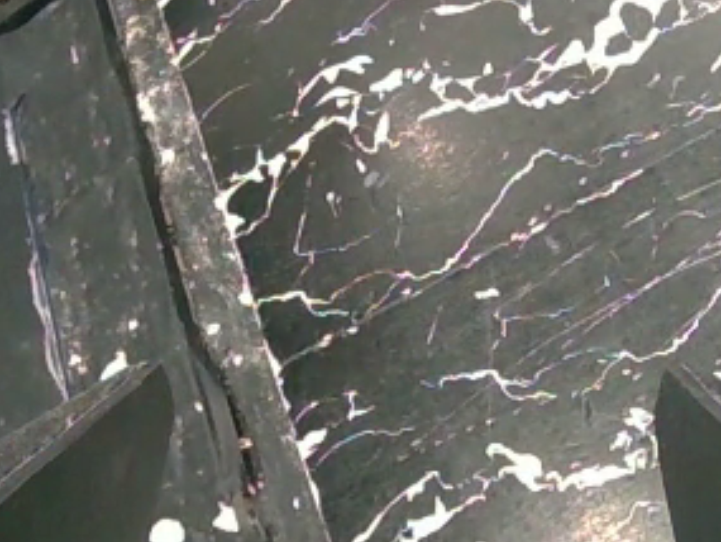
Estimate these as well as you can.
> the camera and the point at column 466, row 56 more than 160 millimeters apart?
Yes.
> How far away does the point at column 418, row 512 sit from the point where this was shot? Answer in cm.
34
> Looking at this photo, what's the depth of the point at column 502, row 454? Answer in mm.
335
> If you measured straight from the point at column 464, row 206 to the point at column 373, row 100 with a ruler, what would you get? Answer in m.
0.06
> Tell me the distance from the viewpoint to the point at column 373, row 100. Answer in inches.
16
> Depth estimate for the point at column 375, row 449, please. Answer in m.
0.36
